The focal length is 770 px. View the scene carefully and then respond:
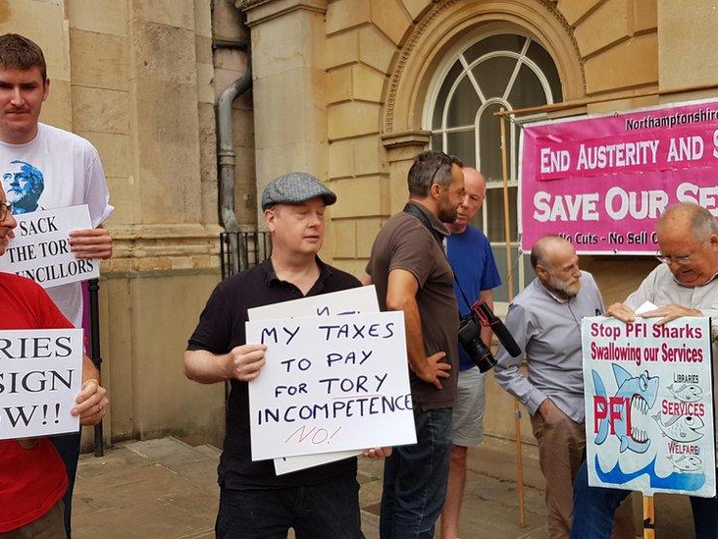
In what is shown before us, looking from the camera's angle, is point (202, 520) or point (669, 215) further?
point (202, 520)

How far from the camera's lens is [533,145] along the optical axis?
19.8 feet

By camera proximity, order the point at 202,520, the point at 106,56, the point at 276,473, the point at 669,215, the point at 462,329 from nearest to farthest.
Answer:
the point at 276,473 < the point at 669,215 < the point at 462,329 < the point at 202,520 < the point at 106,56

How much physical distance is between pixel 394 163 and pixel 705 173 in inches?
136

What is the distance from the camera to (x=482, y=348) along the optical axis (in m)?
3.96

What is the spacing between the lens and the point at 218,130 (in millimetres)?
8875

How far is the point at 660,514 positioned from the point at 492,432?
2.05 m

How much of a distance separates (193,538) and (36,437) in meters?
2.83

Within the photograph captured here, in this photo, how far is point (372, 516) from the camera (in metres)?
5.24

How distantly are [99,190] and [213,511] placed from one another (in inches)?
114

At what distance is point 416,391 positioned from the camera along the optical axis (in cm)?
359

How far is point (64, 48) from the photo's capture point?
7.15 meters

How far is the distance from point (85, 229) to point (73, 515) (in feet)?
9.84

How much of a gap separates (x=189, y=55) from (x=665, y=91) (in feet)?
16.3

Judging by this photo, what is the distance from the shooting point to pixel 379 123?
25.9ft

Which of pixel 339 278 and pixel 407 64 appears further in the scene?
pixel 407 64

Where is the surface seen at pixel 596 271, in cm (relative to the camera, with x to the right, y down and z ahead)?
(184, 2, 589)

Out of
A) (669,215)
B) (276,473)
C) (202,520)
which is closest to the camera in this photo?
(276,473)

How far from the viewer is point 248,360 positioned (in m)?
2.47

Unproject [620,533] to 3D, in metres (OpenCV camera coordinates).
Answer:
(1.42, 1.43, 4.13)

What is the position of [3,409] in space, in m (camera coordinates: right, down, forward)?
(-0.99, 0.39, 2.16)

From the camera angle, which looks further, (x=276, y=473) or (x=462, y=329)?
(x=462, y=329)

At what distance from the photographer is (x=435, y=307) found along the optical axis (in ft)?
12.1
